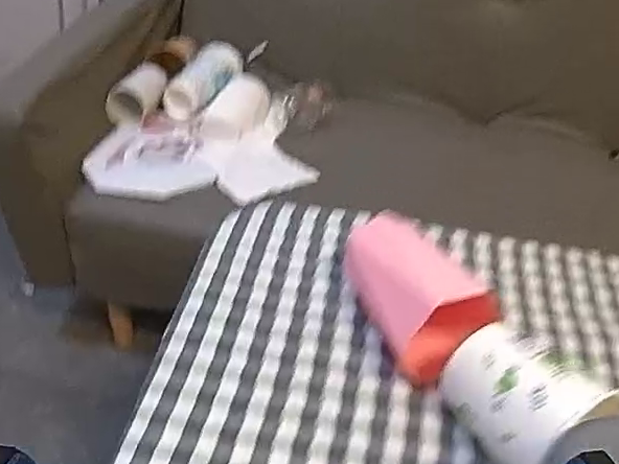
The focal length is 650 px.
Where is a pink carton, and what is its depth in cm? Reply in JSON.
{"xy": [422, 300], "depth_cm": 33.2}
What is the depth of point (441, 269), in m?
0.348
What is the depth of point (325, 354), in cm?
37.0
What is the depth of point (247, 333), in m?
0.379
